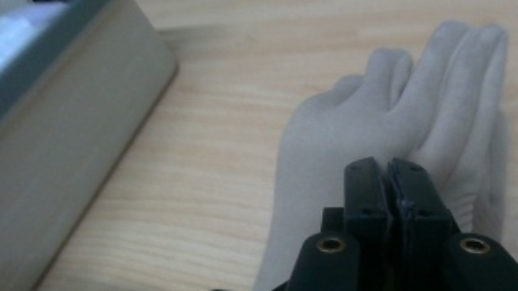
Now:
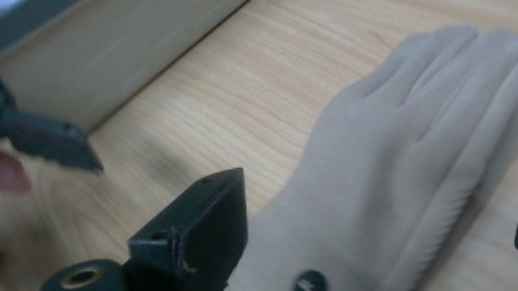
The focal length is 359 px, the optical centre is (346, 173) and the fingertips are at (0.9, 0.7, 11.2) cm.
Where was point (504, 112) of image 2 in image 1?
[494, 102]
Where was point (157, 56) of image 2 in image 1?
[78, 191]
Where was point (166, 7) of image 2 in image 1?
[74, 134]
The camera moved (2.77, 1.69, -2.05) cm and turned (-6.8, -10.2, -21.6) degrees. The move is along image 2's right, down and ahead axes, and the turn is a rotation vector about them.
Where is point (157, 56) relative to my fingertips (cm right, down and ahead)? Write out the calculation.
Match in image 1: (78, 191)
Lens distortion: small
With the camera's turn undone = (78, 191) rotated by (6.8, 10.2, 21.6) degrees = (180, 70)
Disparity in x = 180 - 157 = 23 px
Pixels from centre = 180 - 346 = -166 px
Depth = (focal length · move right - pixels from centre · move ahead) / disparity = (359 · 2.77 - (-166) · (-2.05)) / 23 = (994.43 - 340.3) / 23 = 654.13 / 23 = 28.4 cm
Right of the camera ≈ -15.1 cm
Down from the camera ≈ -9.4 cm
Offset = (right, down, depth) - fingertips = (-15.1, -9.4, 28.4) - (0.9, 0.7, 11.2) = (-16.0, -10.1, 17.2) cm
Between the fingers? no
